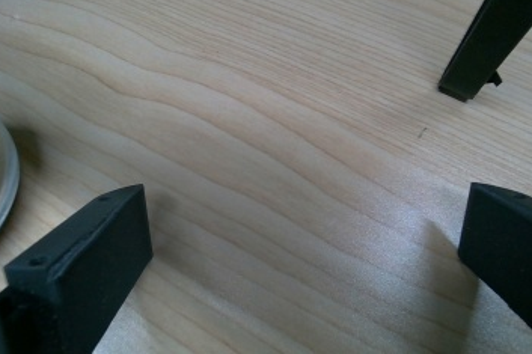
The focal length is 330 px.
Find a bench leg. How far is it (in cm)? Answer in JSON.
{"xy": [490, 42], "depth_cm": 9.1}
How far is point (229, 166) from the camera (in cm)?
9.8
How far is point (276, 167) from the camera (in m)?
0.098
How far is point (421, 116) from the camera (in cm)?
10.7
